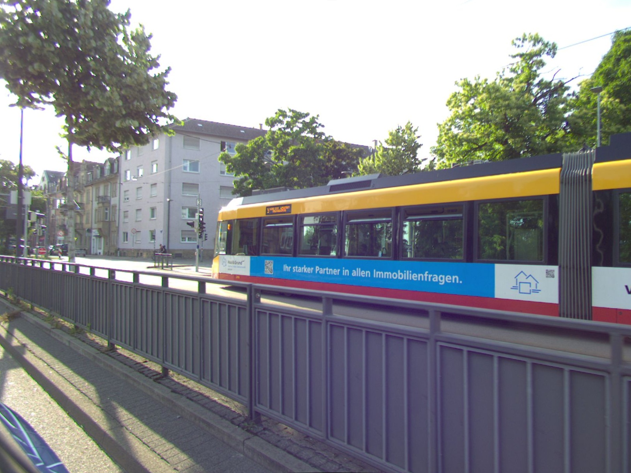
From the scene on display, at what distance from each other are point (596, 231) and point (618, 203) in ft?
1.77

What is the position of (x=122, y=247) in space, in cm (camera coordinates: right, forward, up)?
(-2743, 5754, -155)

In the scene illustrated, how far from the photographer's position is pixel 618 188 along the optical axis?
6.21m

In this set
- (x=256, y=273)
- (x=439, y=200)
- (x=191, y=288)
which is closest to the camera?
(x=439, y=200)

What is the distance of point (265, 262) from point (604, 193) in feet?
29.9

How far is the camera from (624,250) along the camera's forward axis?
607cm

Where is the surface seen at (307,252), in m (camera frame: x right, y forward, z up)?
(-0.24, 11.88, -0.46)

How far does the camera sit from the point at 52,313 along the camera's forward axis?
6598 millimetres

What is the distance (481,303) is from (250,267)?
779 cm

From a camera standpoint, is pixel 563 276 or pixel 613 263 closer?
pixel 613 263

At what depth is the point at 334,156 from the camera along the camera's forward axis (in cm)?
3626

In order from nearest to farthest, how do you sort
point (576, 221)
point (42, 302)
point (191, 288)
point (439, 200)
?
point (576, 221) → point (42, 302) → point (439, 200) → point (191, 288)

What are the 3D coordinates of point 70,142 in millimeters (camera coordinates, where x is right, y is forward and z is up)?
(-4358, 7221, 1619)

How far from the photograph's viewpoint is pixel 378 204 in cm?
960

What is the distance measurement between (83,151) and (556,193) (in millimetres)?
9147

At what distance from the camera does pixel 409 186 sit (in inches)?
357

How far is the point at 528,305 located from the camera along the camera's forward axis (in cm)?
703

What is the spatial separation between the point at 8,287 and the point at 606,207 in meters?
12.4

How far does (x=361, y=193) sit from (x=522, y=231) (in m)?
4.00

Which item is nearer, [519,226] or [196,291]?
[519,226]

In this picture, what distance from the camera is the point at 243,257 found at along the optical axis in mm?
13496

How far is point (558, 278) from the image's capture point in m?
6.70

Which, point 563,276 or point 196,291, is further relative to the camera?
point 196,291
